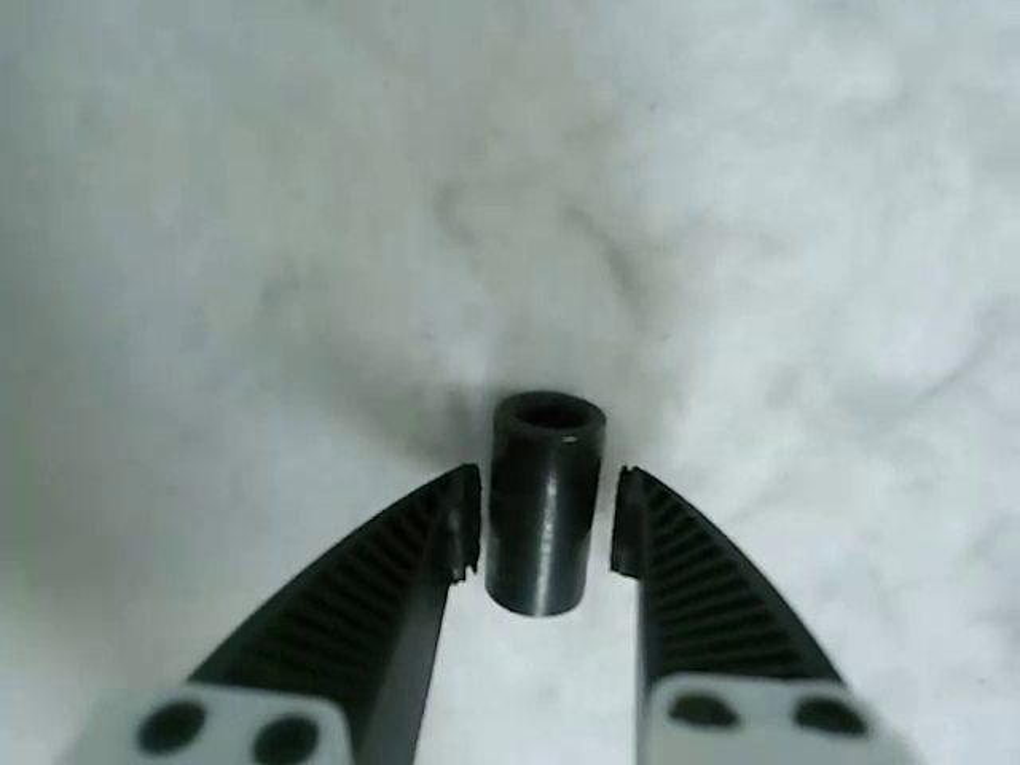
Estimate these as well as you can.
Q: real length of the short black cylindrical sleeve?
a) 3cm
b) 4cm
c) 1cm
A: b) 4cm
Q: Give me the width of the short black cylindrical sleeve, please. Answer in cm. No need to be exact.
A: 2cm
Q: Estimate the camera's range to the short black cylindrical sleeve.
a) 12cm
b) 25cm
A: a) 12cm
